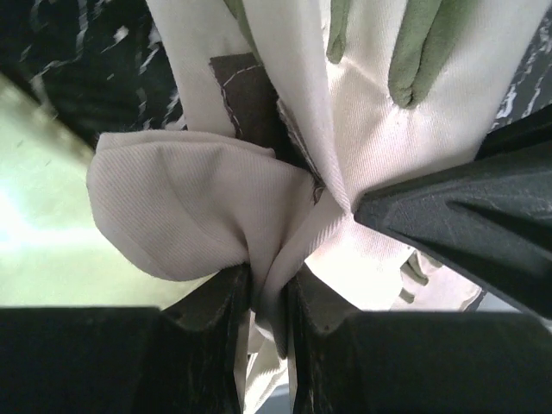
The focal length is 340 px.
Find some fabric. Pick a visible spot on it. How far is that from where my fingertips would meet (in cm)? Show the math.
Where the fingertips would meet: at (267, 252), depth ≈ 14.9 cm
Fabric: at (434, 23), depth ≈ 10.8 cm
Forward = object depth − fingertip depth = 10.8 − 14.9 = -4.1 cm
Right of the fingertips ≈ 5.4 cm
Down from the fingertips ≈ -7.9 cm
Total distance = √(forward² + right² + down²) = √((-4.1)² + 5.4² + (-7.9)²) = 10.4 cm
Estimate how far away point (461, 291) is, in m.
0.549
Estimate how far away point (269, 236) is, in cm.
11.7
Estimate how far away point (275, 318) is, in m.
0.121
